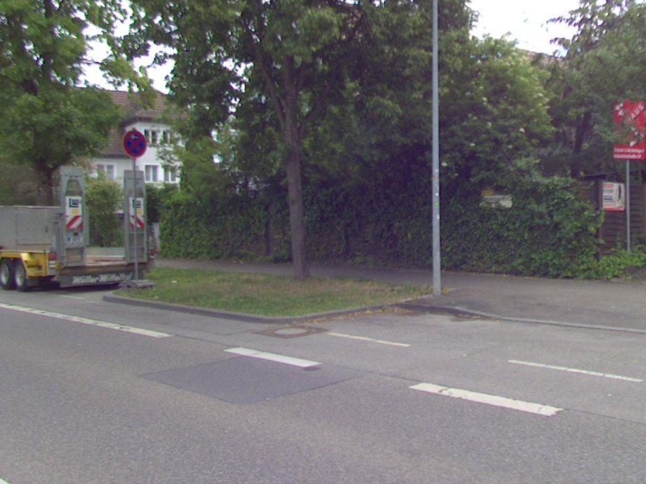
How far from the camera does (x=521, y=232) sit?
1431 cm

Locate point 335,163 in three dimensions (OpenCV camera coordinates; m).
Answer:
(0.41, -2.15, 19.41)

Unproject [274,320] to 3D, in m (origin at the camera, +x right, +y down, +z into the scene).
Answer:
(-0.69, 1.13, 10.36)

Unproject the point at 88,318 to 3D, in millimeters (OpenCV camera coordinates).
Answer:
(-3873, 1225, 12087)

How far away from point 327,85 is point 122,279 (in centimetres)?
692

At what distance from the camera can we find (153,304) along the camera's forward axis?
1297 centimetres

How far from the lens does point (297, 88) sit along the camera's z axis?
14286 millimetres

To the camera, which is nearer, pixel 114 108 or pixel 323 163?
pixel 323 163

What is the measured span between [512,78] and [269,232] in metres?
9.80

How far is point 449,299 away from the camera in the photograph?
11769 mm

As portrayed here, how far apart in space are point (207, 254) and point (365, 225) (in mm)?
7999

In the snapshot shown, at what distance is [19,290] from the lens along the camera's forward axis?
17.3 meters

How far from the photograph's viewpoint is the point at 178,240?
25829 millimetres

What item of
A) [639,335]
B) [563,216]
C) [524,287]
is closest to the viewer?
[639,335]

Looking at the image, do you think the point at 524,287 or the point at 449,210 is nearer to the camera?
the point at 524,287

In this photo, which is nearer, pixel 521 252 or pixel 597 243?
pixel 597 243

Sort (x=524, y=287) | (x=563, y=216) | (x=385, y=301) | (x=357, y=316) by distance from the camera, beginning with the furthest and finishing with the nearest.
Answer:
(x=563, y=216) → (x=524, y=287) → (x=385, y=301) → (x=357, y=316)

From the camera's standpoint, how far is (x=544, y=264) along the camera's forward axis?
13.8 m

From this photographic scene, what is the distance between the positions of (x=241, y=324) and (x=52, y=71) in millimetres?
19493

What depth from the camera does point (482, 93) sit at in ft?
46.4

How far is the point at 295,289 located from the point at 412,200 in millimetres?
4362

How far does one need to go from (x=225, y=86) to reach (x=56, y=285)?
8.15 metres

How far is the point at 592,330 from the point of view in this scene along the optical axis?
870cm
